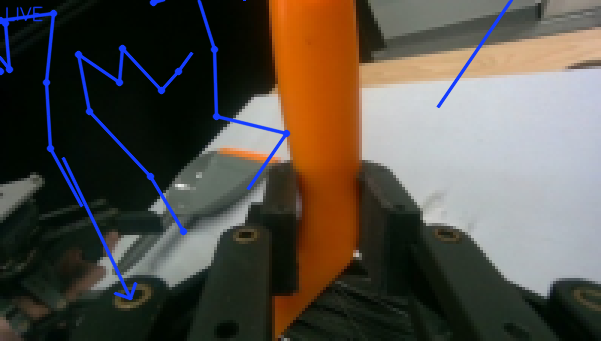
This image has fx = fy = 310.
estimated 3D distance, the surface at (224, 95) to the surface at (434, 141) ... 34.0in
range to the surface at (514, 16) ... 59.2in
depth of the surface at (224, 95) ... 41.5in
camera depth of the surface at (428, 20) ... 69.4in
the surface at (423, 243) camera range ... 2.8in
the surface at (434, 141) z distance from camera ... 12.6in
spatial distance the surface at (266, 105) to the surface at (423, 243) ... 22.2in
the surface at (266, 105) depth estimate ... 23.9in
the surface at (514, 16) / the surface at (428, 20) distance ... 16.4in
